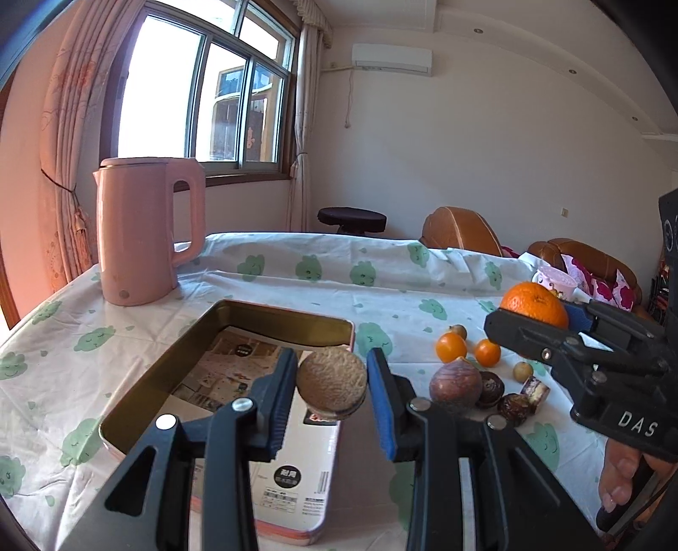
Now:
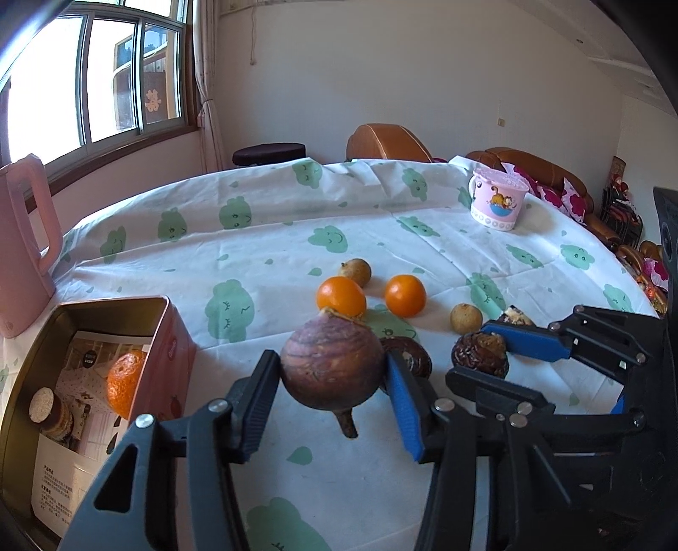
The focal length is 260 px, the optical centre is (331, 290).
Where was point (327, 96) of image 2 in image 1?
[411, 171]
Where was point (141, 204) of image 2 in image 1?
[283, 242]
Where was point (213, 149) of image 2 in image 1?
[301, 201]
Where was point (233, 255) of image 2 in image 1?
[366, 305]
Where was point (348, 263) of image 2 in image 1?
[454, 326]
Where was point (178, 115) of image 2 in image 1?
[274, 160]
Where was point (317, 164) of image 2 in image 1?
[424, 248]
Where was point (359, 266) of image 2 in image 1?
[461, 329]
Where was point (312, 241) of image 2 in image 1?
[422, 308]
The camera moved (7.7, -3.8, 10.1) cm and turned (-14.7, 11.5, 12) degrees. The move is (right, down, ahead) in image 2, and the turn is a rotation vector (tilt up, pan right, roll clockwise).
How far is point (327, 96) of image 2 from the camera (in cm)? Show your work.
Same point in image 1: (411, 171)
Lens distortion: too large to triangulate
Depth by eye: about 184.0 cm
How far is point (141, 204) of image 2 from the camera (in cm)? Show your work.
Same point in image 1: (283, 242)
Lens distortion: too large to triangulate
Depth by eye: about 28.2 cm
